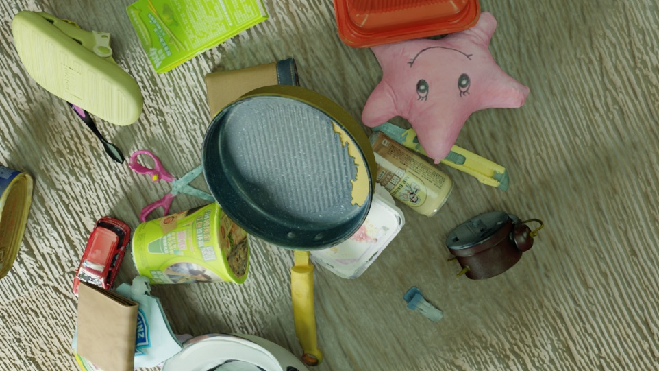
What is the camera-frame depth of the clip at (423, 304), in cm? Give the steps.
Edge pixels: (406, 291), (438, 321)
Real size across the view: about 5.8 cm
Size in pixels = sqrt((438 - 406)^2 + (321 - 291)^2) = 44 px
Focal length: about 630 px
Distance from the camera = focal length * real size / size in pixels = 630 * 5.8 / 44 = 83.0 cm
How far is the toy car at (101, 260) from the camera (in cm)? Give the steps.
Edge pixels: (105, 216), (76, 293)
Real size across the view: about 10.8 cm
Size in pixels = sqrt((105 - 76)^2 + (293 - 216)^2) = 82 px
Distance from the camera = focal length * real size / size in pixels = 630 * 10.8 / 82 = 83.0 cm
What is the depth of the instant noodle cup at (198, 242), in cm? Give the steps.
Edge pixels: (132, 242), (249, 242)
Real size across the view: about 14.7 cm
Size in pixels = 249 - 132 = 117 px
Distance from the camera = focal length * real size / size in pixels = 630 * 14.7 / 117 = 79.2 cm
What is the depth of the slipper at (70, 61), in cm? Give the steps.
Edge pixels: (12, 29), (142, 96)
Real size across the view: about 17.8 cm
Size in pixels = sqrt((142 - 12)^2 + (96 - 29)^2) = 146 px
Distance from the camera = focal length * real size / size in pixels = 630 * 17.8 / 146 = 76.8 cm
